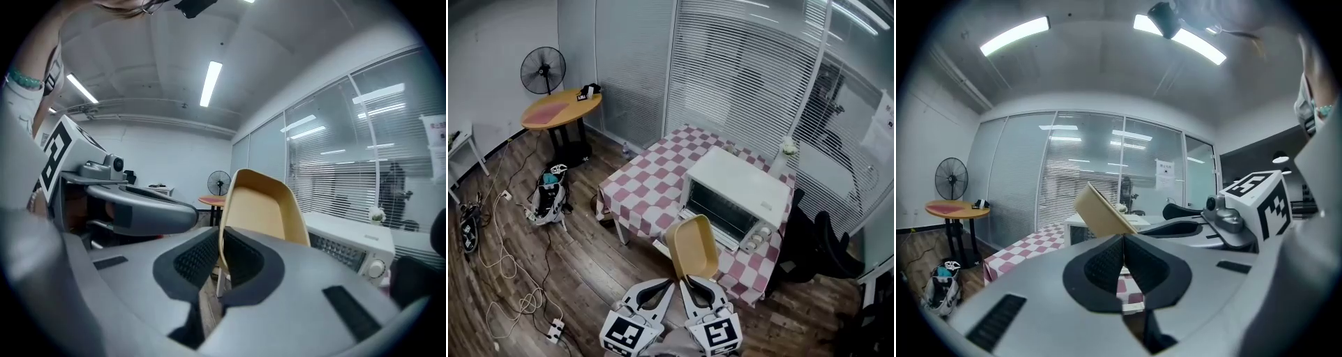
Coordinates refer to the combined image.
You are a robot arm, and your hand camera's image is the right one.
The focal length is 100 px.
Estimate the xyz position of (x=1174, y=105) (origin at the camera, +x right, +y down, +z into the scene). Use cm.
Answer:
(104.6, -145.6, 166.9)

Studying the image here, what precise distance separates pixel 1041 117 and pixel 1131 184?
1.753 m

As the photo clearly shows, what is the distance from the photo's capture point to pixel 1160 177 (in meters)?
1.459

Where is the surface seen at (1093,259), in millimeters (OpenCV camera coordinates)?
(-20, 58, 64)

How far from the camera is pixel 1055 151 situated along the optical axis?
1280 millimetres

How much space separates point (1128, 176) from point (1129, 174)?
3.0 centimetres

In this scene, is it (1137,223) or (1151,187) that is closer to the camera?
(1137,223)

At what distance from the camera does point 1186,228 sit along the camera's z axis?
121 mm

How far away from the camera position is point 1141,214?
4.433 ft

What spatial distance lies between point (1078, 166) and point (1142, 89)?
5.904 ft

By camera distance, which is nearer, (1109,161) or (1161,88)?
(1109,161)

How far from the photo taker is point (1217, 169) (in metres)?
1.683

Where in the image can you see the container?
(1103, 211)

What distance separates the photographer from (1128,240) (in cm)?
9.6

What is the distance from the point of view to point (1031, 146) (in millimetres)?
1223

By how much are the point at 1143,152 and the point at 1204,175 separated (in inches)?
50.69

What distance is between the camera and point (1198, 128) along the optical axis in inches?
67.20

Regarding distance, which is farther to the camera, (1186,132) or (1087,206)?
(1186,132)
